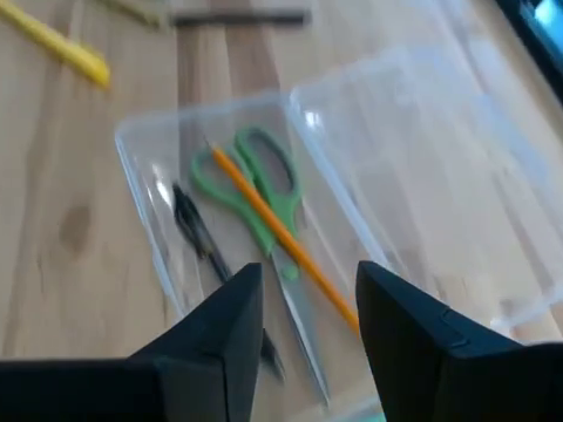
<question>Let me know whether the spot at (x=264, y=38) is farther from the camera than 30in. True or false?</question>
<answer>False.</answer>
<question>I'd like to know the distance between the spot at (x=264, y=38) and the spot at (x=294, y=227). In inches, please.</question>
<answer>About 8.1in.</answer>
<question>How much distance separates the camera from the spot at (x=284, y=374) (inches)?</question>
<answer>Roughly 8.8in.</answer>
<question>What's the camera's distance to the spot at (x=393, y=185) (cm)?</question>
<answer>It's 31.5cm away.</answer>
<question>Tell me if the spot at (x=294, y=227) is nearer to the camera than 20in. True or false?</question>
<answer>True.</answer>
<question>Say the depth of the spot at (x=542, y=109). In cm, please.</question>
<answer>The depth is 41.5cm.</answer>
